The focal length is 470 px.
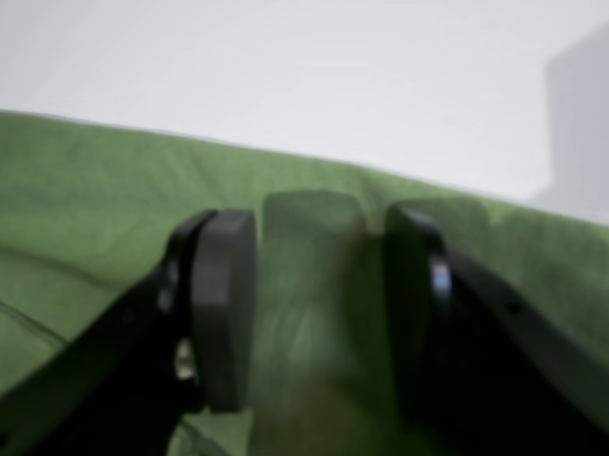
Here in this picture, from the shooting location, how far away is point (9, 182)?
156 mm

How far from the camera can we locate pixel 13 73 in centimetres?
18.4

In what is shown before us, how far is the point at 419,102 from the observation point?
0.118m

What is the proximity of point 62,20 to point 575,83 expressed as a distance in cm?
16.8

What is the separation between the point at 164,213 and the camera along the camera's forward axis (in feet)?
0.463

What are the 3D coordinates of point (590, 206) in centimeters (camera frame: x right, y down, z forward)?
(6.3, -0.5, 10.2)

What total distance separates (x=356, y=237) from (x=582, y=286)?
0.168 ft

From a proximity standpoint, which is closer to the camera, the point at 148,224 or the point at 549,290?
the point at 549,290

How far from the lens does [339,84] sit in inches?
5.00

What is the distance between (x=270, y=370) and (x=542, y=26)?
4.01 inches

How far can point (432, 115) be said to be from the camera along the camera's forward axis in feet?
0.382

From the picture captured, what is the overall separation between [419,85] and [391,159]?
0.019 meters

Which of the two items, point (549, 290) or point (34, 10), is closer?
point (549, 290)

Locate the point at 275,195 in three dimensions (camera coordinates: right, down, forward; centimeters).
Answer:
(-0.8, -0.9, 13.4)

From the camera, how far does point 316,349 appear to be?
4.44 inches

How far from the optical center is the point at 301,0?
5.17 inches

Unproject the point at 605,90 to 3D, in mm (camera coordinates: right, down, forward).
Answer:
(65, -29, 100)

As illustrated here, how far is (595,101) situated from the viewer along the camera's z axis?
0.101 metres

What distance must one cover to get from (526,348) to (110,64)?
15.6cm

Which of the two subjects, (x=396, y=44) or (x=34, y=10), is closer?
(x=396, y=44)
